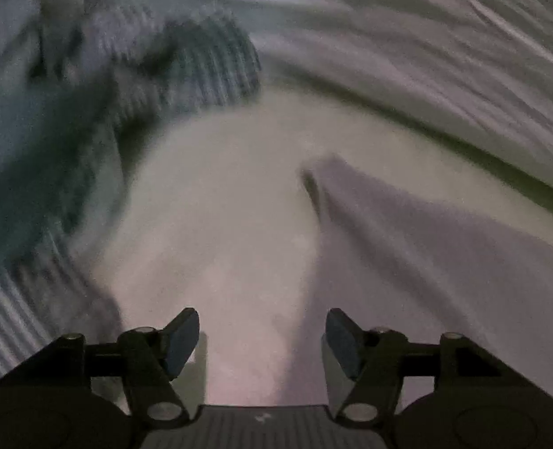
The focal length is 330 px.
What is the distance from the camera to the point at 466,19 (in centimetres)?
20.6

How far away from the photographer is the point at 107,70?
0.648ft

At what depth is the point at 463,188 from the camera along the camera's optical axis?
265mm

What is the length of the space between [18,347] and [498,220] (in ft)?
1.17

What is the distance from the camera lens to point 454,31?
219mm

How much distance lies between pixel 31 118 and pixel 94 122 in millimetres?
57

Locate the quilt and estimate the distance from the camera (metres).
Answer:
(396, 3), 0.227 metres

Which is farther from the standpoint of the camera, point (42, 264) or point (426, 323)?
point (426, 323)

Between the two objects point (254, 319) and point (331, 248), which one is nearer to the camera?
point (254, 319)

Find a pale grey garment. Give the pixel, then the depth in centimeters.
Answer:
(441, 269), 21.4 centimeters

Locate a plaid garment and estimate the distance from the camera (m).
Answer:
(196, 61), 0.275 m

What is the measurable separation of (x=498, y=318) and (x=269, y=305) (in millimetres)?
168

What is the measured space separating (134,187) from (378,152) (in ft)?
0.67

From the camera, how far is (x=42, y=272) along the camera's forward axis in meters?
0.15

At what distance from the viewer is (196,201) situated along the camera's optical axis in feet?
0.75

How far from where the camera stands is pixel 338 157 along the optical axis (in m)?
0.27

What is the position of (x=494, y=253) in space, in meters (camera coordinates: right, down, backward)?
(0.177, 0.023, -0.227)

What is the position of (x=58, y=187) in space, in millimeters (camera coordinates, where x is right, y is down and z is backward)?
(-131, -23, -169)

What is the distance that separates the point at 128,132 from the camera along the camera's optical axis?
10.43 inches

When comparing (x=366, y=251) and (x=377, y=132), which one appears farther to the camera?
(x=377, y=132)
